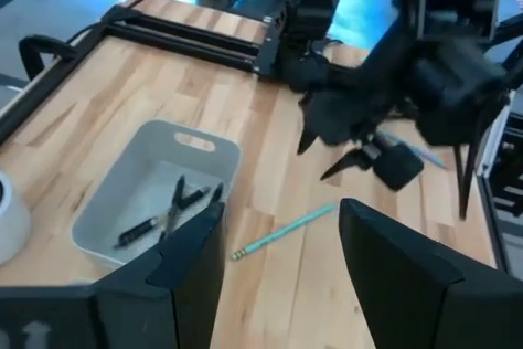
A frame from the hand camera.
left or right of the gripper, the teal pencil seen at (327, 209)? Right
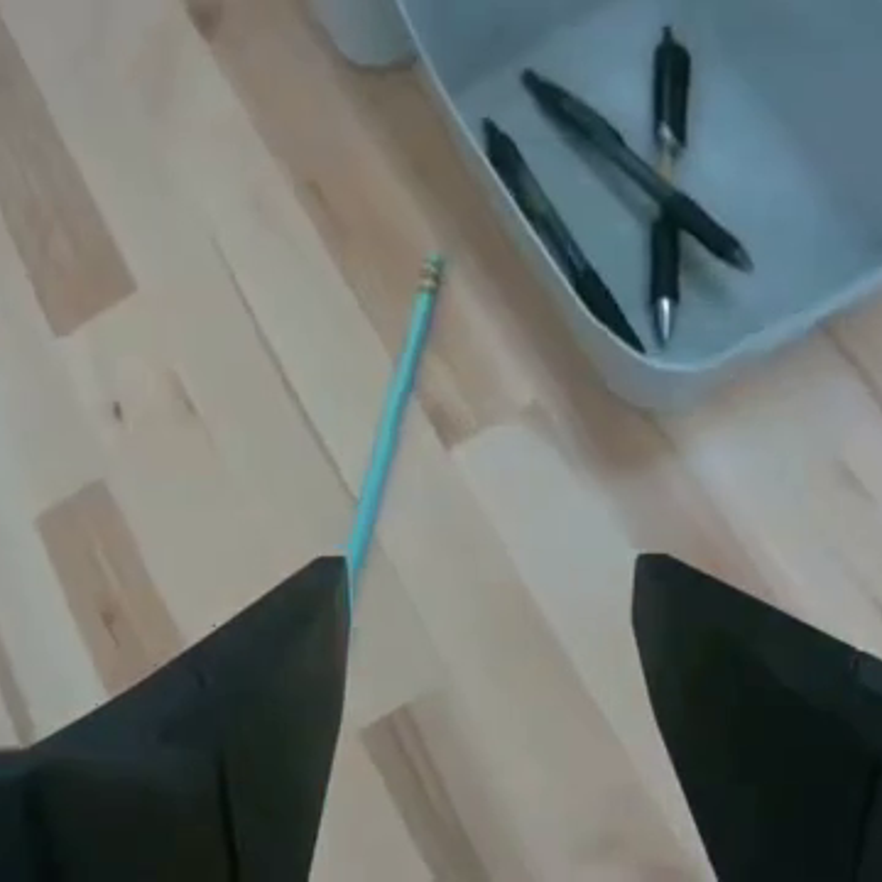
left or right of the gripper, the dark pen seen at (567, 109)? Right
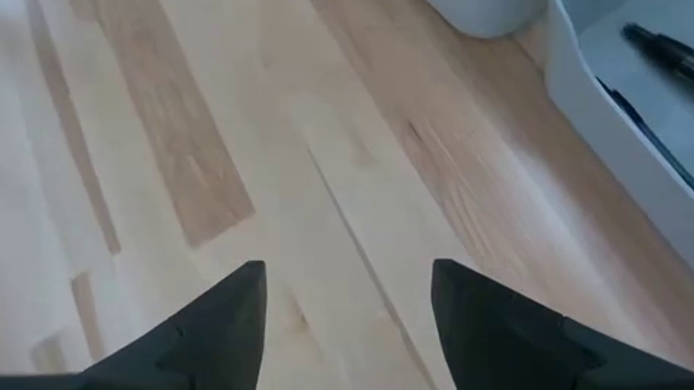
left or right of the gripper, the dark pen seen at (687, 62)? Right
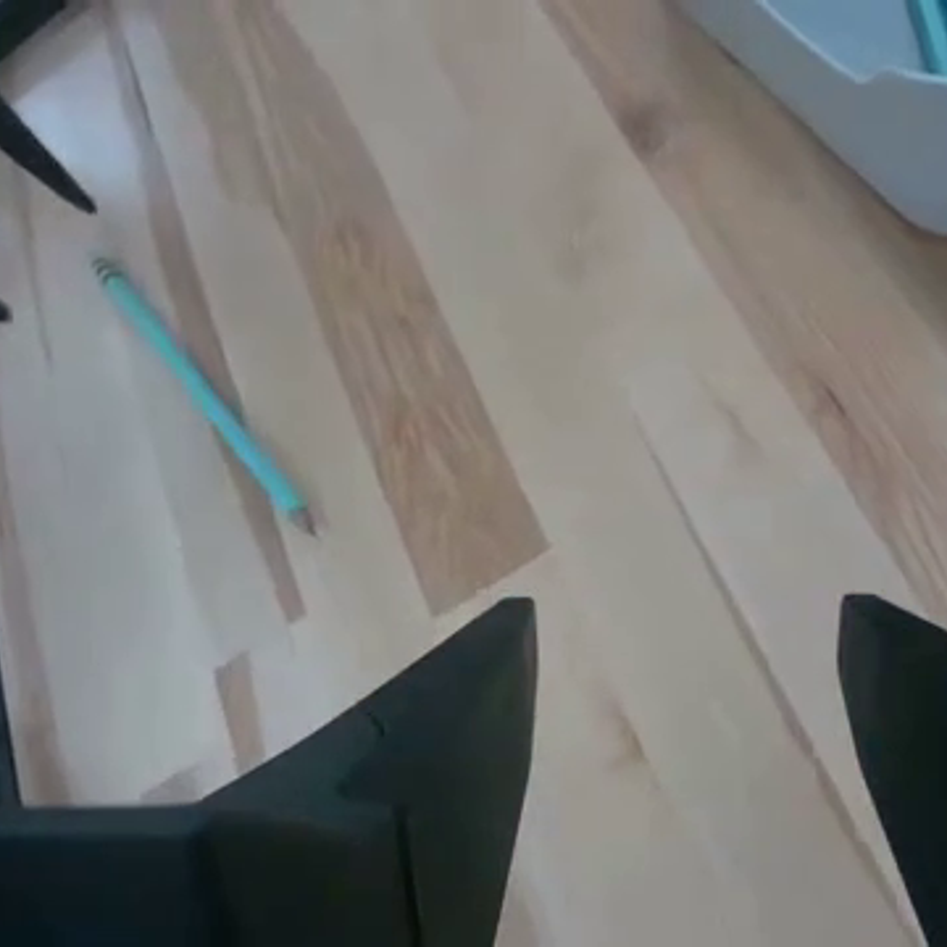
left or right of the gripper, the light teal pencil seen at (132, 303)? Left
